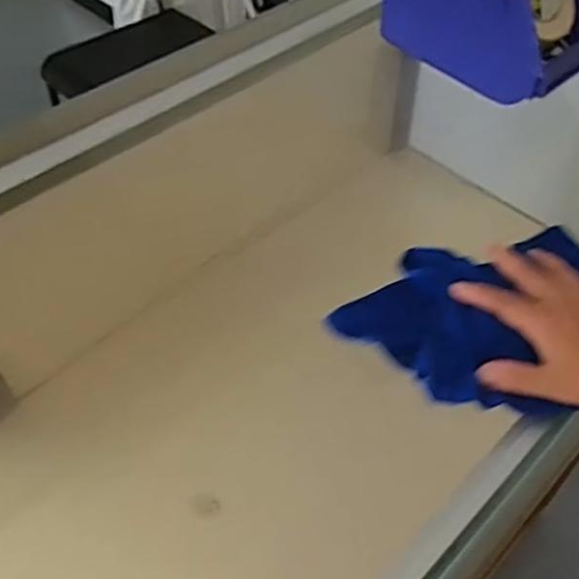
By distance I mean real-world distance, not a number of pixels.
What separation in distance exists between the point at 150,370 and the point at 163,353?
0.028 metres

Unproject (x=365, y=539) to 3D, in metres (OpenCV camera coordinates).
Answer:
(0.096, 0.319, 0.814)

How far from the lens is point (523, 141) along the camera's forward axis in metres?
1.289

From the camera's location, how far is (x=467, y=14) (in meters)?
0.673

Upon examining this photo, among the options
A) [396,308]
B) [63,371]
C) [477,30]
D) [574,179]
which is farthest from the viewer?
[574,179]

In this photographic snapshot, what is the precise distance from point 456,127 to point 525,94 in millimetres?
751

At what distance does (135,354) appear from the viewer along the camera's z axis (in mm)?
860

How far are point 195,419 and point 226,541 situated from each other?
158 mm

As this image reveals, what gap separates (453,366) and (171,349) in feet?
1.625

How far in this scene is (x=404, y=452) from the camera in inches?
33.06

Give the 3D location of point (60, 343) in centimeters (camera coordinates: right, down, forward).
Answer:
(-26.7, 6.8, 82.1)

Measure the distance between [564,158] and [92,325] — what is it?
0.882 m

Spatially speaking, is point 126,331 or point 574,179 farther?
point 574,179

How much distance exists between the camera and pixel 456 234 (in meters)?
0.843

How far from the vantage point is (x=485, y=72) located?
2.240 feet

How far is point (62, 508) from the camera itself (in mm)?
757

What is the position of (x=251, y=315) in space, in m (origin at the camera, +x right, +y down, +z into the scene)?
(-0.048, 0.037, 0.900)

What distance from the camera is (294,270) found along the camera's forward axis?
0.907 m

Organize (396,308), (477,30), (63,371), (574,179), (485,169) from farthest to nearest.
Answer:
(485,169) > (574,179) > (63,371) > (477,30) > (396,308)

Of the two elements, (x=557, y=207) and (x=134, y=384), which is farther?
(x=557, y=207)

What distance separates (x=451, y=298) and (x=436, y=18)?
34.2cm

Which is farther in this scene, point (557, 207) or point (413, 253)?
point (557, 207)

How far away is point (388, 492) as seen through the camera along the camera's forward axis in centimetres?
83.0
